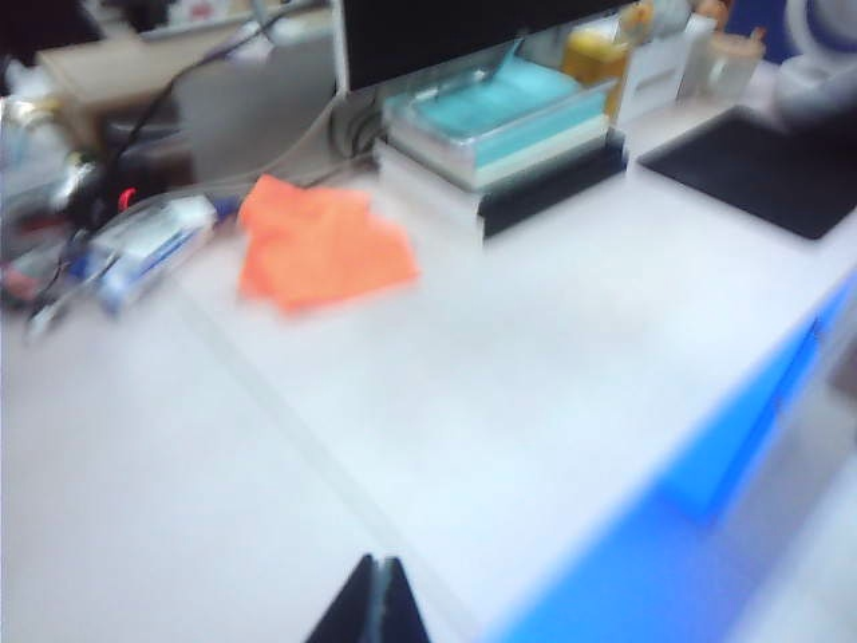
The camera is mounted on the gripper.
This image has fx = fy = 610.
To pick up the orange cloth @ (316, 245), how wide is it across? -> 7.3 inches
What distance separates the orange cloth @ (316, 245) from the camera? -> 26.8 inches
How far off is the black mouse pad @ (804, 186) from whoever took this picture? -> 34.0 inches
